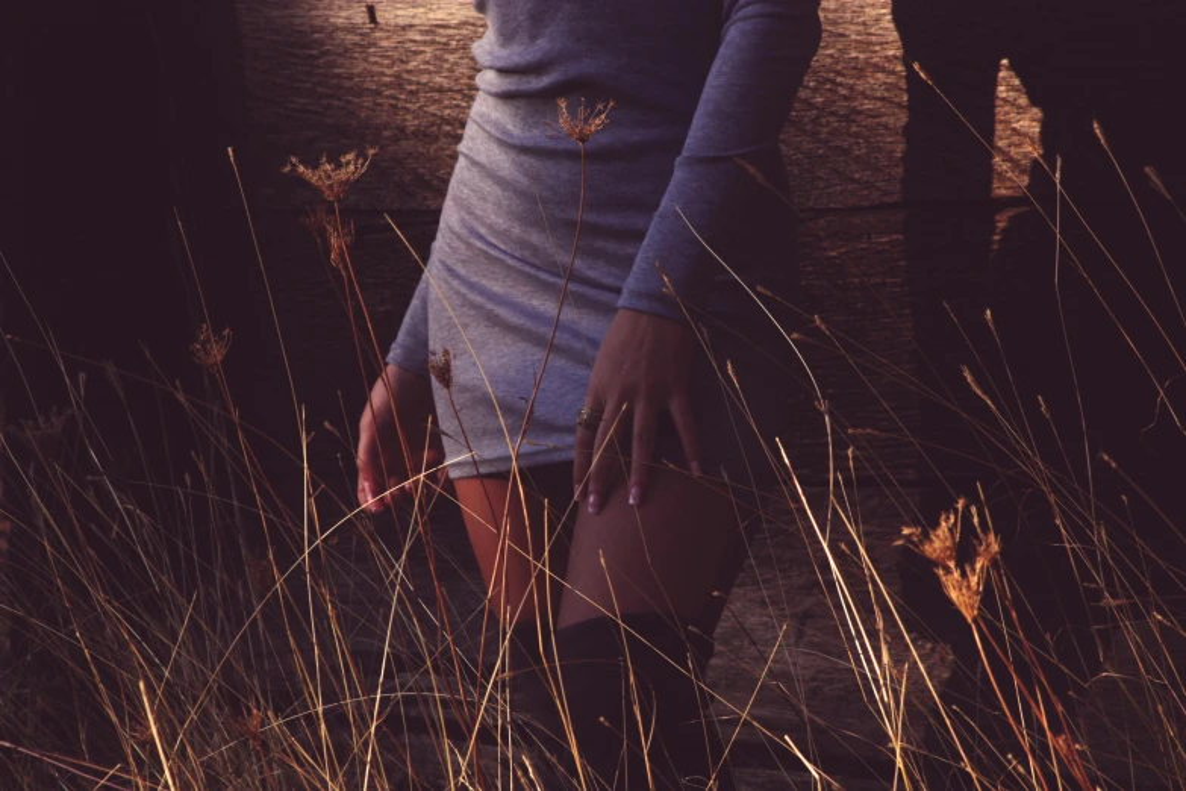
Depth to the dried seed head at (950, 561), please. In feet, please. Use a full sentence. The depth at the dried seed head at (950, 561) is 3.4 ft.
distance from camera to the point at (747, 78)? In feet, please. Use a full sentence. The distance between the camera and the point at (747, 78) comes out to 5.0 ft.
How far does the point at (656, 437) lie from the point of view of this shot? In feet, please. Use a full sentence. The distance from the camera to the point at (656, 437) is 5.1 ft.
Find the depth of the point at (642, 285). In feet, please. Use a full sentence. The point at (642, 285) appears at a camera distance of 5.0 ft.
Give the depth of the point at (771, 111) relative to the camera. In feet, please. Use a full sentence. The point at (771, 111) is at a depth of 5.1 ft.
